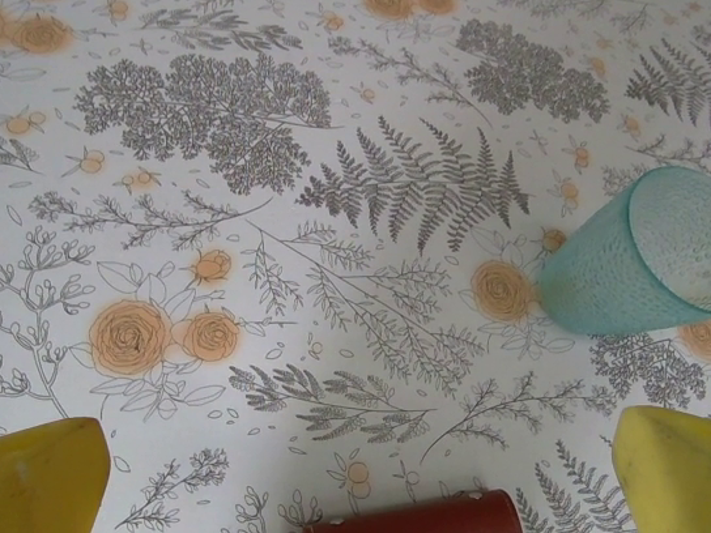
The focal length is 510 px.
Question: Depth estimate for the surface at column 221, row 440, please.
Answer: ~256 millimetres

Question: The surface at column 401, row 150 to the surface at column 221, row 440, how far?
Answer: ~210 millimetres

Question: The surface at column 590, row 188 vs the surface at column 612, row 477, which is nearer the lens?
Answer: the surface at column 612, row 477

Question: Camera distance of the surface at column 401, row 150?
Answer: ~340 millimetres

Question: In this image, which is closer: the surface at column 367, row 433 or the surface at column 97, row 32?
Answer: the surface at column 367, row 433

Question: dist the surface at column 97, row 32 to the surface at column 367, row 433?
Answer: ~300 millimetres

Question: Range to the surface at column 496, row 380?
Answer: ~299 millimetres

